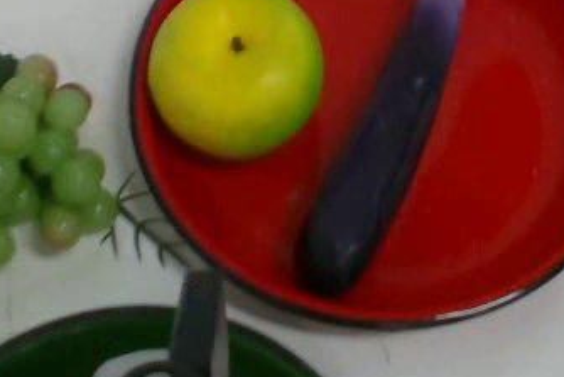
Would you say the smooth apple seen at (237, 66) is wider than 1 in? Reply YES or NO.
Answer:
YES
How far is the smooth apple seen at (237, 66) to the green plate seen at (80, 359) (inches)?
Answer:
5.8 in
